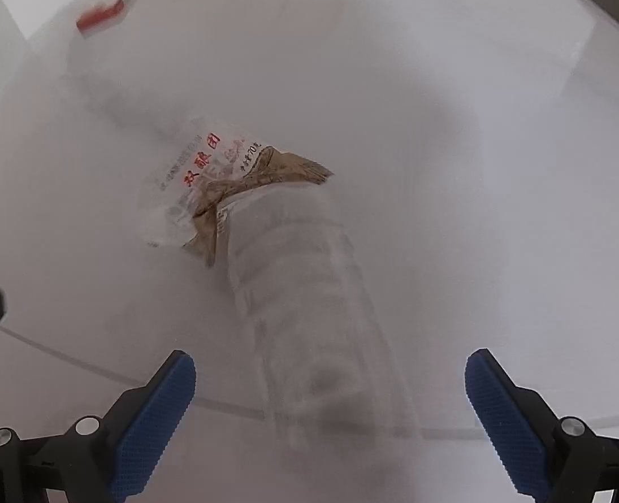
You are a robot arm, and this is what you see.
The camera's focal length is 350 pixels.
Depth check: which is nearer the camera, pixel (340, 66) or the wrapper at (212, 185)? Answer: The wrapper at (212, 185)
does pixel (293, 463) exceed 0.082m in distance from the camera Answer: Yes
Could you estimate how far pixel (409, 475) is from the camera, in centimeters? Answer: 14.5cm
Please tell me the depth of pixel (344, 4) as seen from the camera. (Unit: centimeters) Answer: 31.2cm
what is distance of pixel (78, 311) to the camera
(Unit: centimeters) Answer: 19.4cm
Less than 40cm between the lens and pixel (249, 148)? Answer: Yes
